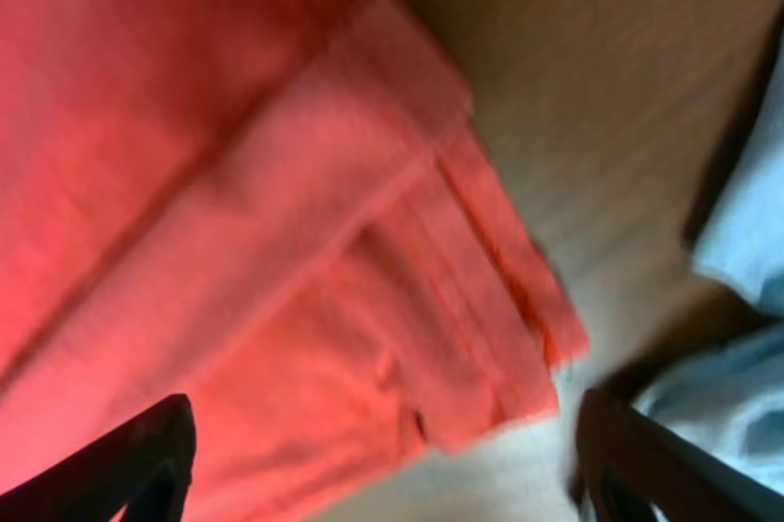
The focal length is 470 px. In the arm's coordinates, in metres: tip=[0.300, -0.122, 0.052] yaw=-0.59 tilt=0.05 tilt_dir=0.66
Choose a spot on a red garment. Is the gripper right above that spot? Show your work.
Red garment: pixel (222, 231)
Going straight down, the gripper lands at: (379, 293)
Offset right in the picture: about -0.048 m
Offset up in the picture: about 0.021 m
Picture right, in the arm's axes = (cos(yaw), sin(yaw)) = (cos(-0.59), sin(-0.59)) = (0.831, -0.556)
Picture up, in the arm's axes = (-sin(yaw), cos(yaw)) = (0.556, 0.831)
Move = offset right * picture right + offset up * picture up = -0.048 * (0.831, -0.556) + 0.021 * (0.556, 0.831) = (-0.028, 0.044) m
Goal = tip + move = (0.300, -0.122) + (-0.028, 0.044) = (0.272, -0.078) m
Distance to move = sqrt((-0.028)^2 + 0.044^2) = 0.052 m
Lined up (within 0.02 m)? 0.052 >= 0.02, so no
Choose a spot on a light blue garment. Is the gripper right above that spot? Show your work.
Light blue garment: pixel (774, 241)
Going straight down, the gripper lands at: (379, 293)
Offset right in the picture: about 0.117 m
Offset up in the picture: about 0.021 m
Picture right, in the arm's axes = (cos(yaw), sin(yaw)) = (cos(-0.59), sin(-0.59)) = (0.831, -0.556)
Picture up, in the arm's axes = (-sin(yaw), cos(yaw)) = (0.556, 0.831)
Move = offset right * picture right + offset up * picture up = 0.117 * (0.831, -0.556) + 0.021 * (0.556, 0.831) = (0.109, -0.048) m
Goal = tip + move = (0.300, -0.122) + (0.109, -0.048) = (0.409, -0.170) m
Distance to move = sqrt(0.109^2 + (-0.048)^2) = 0.119 m
Lined up (within 0.02 m)? 0.119 >= 0.02, so no
